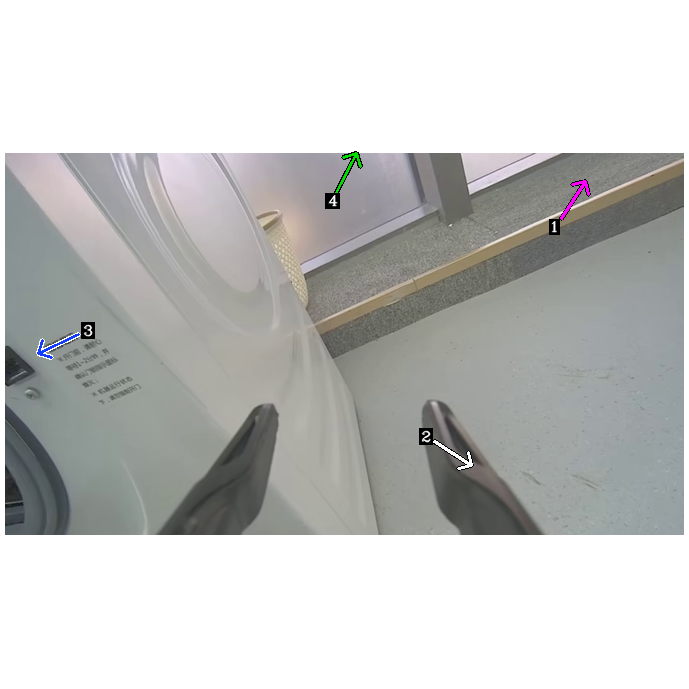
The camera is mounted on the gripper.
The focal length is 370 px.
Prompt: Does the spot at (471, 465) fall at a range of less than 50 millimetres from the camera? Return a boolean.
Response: false

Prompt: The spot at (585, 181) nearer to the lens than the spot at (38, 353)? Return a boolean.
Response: false

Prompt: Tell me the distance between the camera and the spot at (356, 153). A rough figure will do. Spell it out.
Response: one thousand fifty-two millimetres

